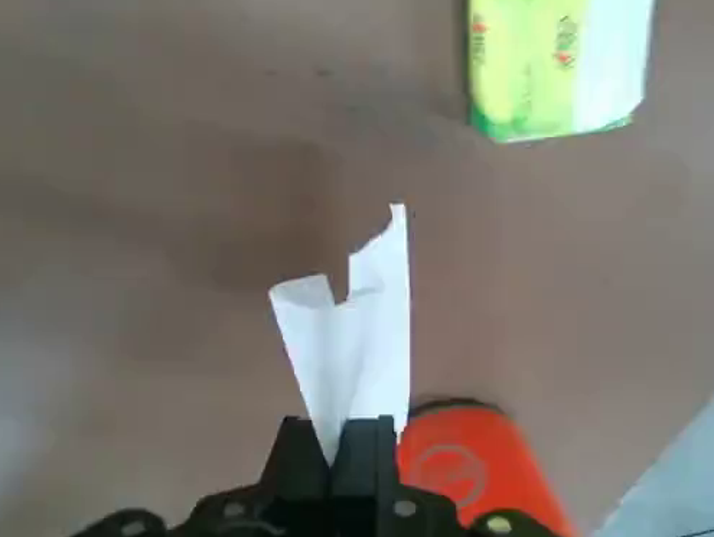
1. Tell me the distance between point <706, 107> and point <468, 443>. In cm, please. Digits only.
34.4
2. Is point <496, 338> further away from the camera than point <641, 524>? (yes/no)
no
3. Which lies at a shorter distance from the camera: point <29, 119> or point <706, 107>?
point <29, 119>
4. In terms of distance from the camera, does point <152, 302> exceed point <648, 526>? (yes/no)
no
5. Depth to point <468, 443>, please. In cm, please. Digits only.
49.0
